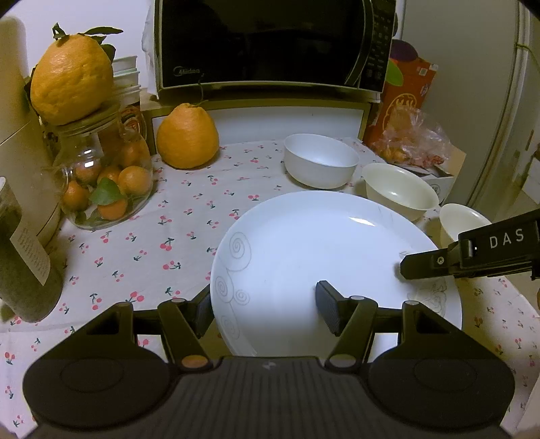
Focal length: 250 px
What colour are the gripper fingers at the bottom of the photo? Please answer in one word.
Black
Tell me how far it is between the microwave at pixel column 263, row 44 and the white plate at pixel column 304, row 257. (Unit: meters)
Approximately 0.332 metres.
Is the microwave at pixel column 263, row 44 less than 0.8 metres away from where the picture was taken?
yes
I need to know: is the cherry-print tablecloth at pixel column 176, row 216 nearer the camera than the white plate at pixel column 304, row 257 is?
no
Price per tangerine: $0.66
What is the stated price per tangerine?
$0.66 per tangerine
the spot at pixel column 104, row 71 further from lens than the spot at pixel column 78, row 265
no
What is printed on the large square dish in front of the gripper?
The dish is rounded, not square.
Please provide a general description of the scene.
A robotic gripper is positioned over a table covered with a small-patterned cloth, close to a large dish. Several bowls stand towards the right, while fruit and containers are arranged on the left. A large dark-fronted object stands at the back.
